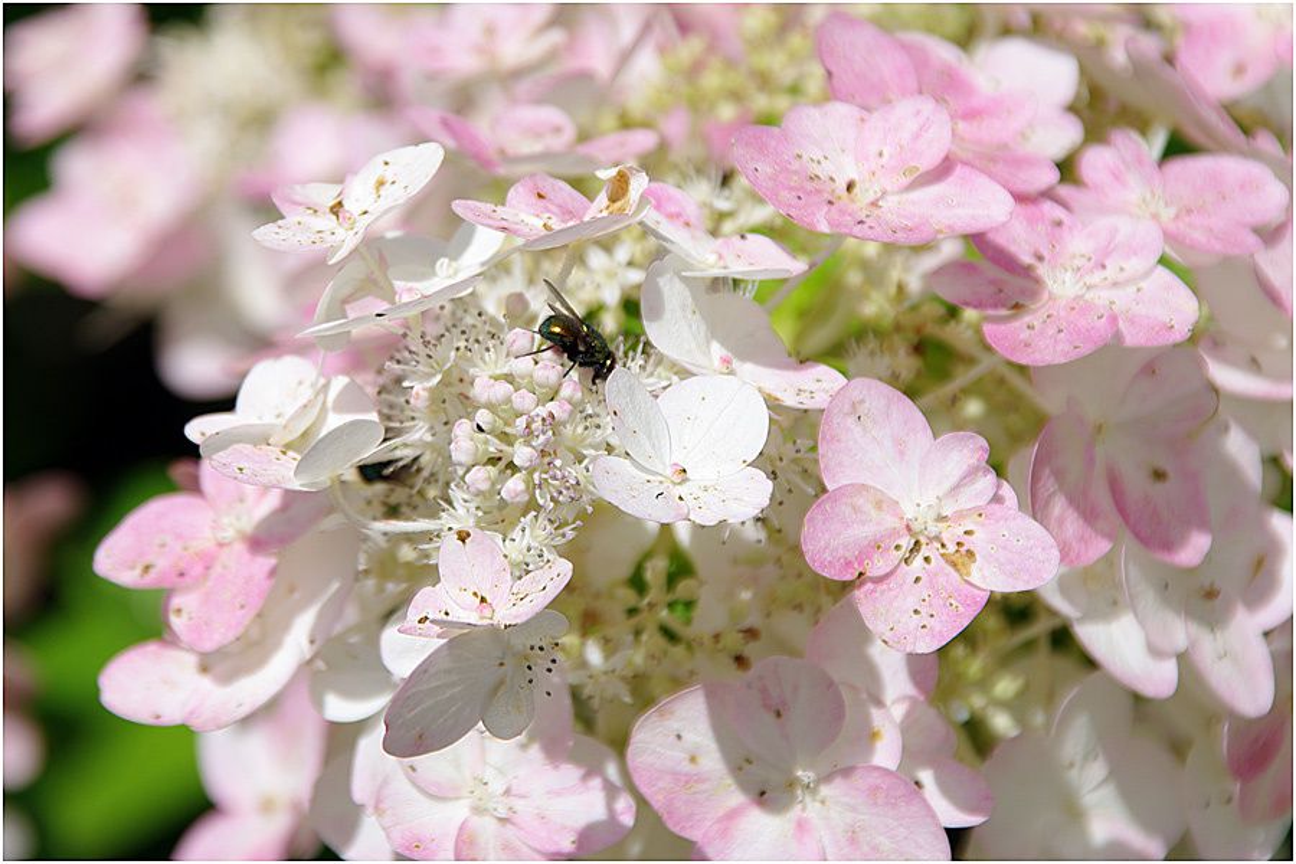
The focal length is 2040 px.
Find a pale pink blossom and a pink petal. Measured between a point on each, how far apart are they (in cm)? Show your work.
Pale pink blossom: at (869, 172), depth ≈ 19.7 cm
Pink petal: at (936, 208), depth ≈ 19.3 cm
Offset across the image ≈ 0.7 cm
Depth offset = 19.7 - 19.3 = 0.4 cm
Distance = √(offset across the image² + depth offset²) = √(0.7² + 0.4²) = 0.8 cm
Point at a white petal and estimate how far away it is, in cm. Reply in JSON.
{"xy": [447, 694], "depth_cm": 17.7}
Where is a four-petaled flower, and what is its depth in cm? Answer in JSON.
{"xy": [916, 520], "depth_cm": 18.3}
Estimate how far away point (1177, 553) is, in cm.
19.6
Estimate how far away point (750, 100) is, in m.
0.25
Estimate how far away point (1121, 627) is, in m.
0.20
